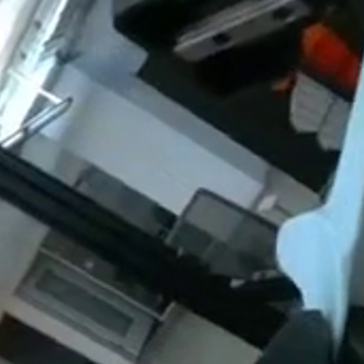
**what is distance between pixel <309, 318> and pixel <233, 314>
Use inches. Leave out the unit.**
23.0

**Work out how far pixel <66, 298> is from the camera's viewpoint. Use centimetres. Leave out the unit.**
556.9

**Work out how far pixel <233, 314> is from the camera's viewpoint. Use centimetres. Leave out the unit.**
67.0

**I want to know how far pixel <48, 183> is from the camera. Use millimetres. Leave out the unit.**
669

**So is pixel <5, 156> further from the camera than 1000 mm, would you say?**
No.

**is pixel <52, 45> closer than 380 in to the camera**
Yes.

